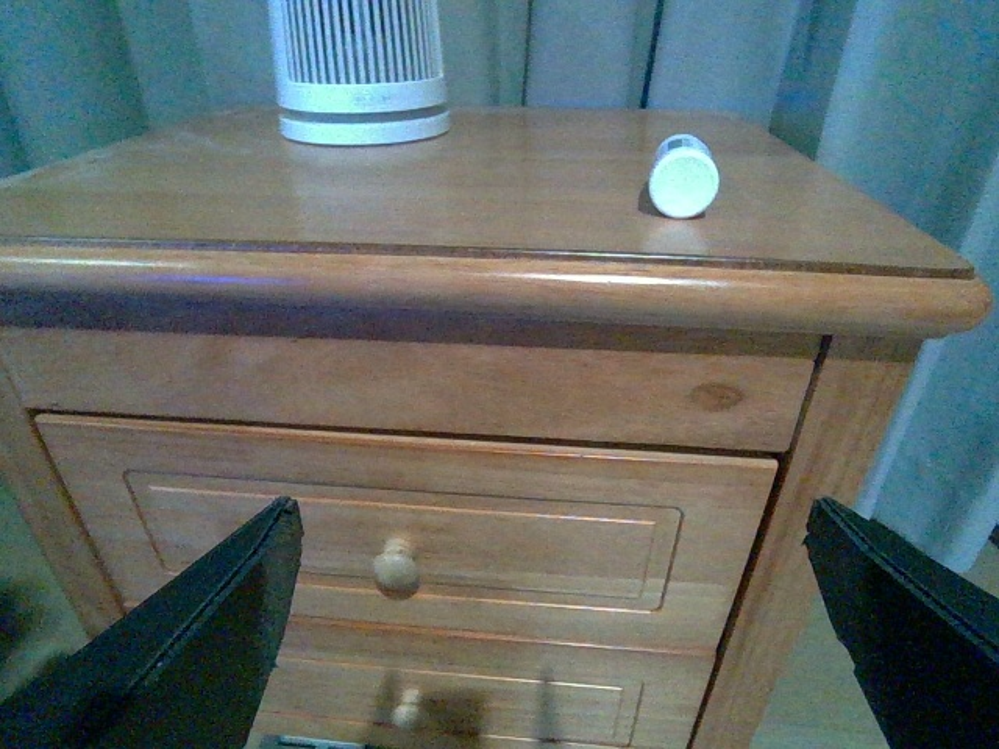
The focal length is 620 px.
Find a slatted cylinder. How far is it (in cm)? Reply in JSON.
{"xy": [359, 69], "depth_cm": 41.3}
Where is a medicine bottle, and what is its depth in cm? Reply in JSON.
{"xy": [684, 175], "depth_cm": 26.9}
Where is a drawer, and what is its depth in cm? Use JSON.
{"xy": [408, 515], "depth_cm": 31.9}
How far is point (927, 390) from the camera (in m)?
0.68
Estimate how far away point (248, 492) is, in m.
0.32
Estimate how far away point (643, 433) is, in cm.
28.1
